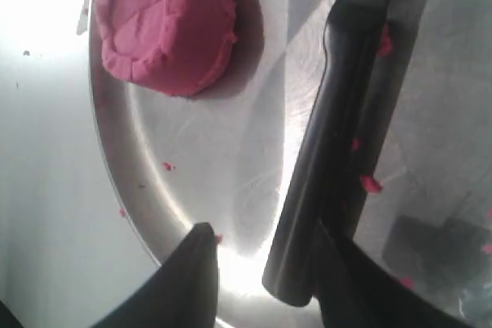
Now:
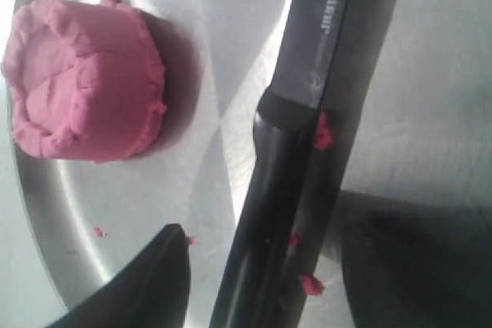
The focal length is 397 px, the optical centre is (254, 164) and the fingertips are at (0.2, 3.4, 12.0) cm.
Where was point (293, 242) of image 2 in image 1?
[354, 146]
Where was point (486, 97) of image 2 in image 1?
out of view
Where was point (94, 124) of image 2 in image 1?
[180, 45]
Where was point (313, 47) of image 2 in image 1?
out of view
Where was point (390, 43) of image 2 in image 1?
out of view
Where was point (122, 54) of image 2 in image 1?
out of view
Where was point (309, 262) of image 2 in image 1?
[370, 161]
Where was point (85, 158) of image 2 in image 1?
[162, 89]
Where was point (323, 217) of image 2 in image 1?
[384, 118]
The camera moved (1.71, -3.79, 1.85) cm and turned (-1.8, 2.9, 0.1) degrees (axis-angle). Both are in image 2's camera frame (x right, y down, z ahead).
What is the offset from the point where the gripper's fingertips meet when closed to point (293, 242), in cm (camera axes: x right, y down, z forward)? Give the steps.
In image 1: (354, 146)
Lens distortion: small
Corrected for the turn = (354, 146) rotated by (1.8, -2.9, -0.1) degrees = (333, 134)
Parallax in y = 134 − 242 = -108 px
Pixels from centre = 134 − 164 = -30 px
Depth = (focal length × move down − pixels from centre × move ahead) ÷ parallax = (397 × (-3.79) − (-30) × 1.85) ÷ (-108) = (-1504.63 − (-55.5)) ÷ (-108) = -1449.13 ÷ (-108) = 13.4 cm
Right of the camera = (x − centre x) × depth ÷ focal length = (293 − 254) × 13.4 ÷ 397 = 1.3 cm
Down from the camera = (y − centre y) × depth ÷ focal length = (242 − 164) × 13.4 ÷ 397 = 2.6 cm
From the fingertips = (right, down, depth) − fingertips = (1.3, 2.6, 13.4) − (0.2, 3.4, 12.0) = (1.1, -0.8, 1.4) cm
Would closing now pinch that exact spot? maybe
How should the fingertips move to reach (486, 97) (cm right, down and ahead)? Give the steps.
In image 1: out of view, so can't triangulate
Estimated depth ≈ 10.2 cm
Right of the camera = (x − centre x) × depth ÷ focal length = (486 − 254) × 10.2 ÷ 397 = 6.0 cm
Down from the camera = (y − centre y) × depth ÷ focal length = (97 − 164) × 10.2 ÷ 397 = -1.7 cm
From the fingertips = (right, down, depth) − fingertips = (6.0, -1.7, 10.2) − (0.2, 3.4, 12.0) = (5.8, -5.1, -1.8) cm
Would closing now pinch that exact spot? no
